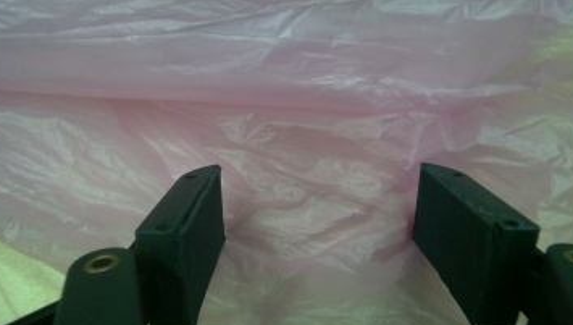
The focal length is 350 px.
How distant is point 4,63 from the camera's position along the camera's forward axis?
129mm

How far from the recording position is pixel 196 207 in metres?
0.074

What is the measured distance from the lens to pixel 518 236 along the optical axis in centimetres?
6.5

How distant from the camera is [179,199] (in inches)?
2.98

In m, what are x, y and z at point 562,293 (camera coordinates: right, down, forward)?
(0.045, 0.022, 0.057)

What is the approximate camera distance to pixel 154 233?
6.4cm

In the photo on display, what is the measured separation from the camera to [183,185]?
83mm

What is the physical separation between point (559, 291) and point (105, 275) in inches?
3.00

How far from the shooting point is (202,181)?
0.084m

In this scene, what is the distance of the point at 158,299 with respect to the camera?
0.216 feet

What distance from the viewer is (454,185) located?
0.082 meters

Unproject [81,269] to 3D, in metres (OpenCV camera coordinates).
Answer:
(-0.036, 0.019, 0.061)

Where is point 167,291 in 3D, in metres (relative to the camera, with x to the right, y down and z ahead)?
(-0.022, 0.024, 0.065)
